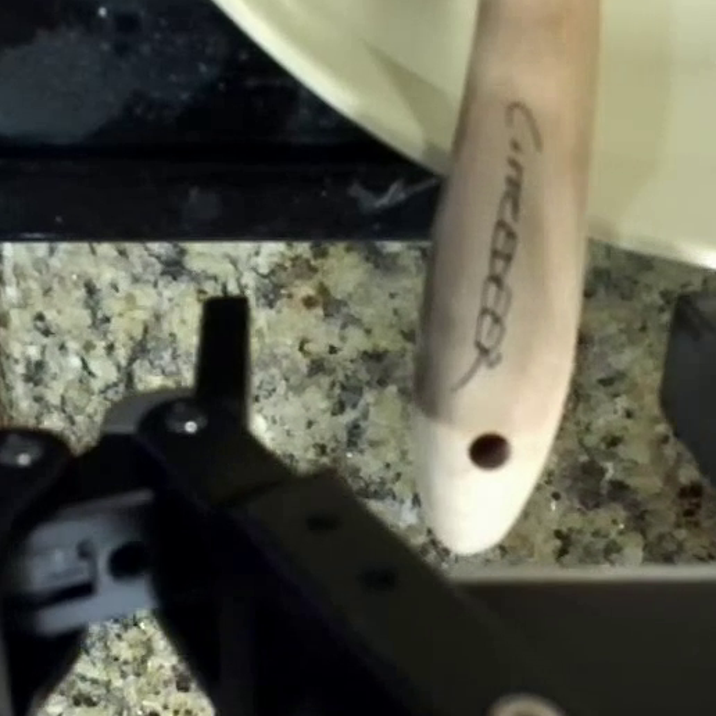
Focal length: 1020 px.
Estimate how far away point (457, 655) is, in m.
0.075
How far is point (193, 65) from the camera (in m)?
0.223
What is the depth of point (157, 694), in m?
0.350
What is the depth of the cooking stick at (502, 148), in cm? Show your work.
Real size ≈ 1.9 cm
Edge pixels: (455, 142), (590, 159)
Apparent size = √((590 − 455)² + (159 − 142)²) = 136 px
Distance = focal length × real size / apparent size = 1020 × 1.9 / 136 = 14.2 cm
